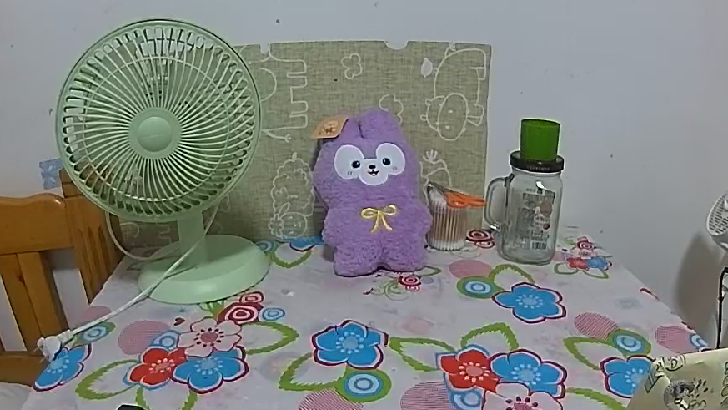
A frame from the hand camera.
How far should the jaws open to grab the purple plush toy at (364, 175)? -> 0.119 m.
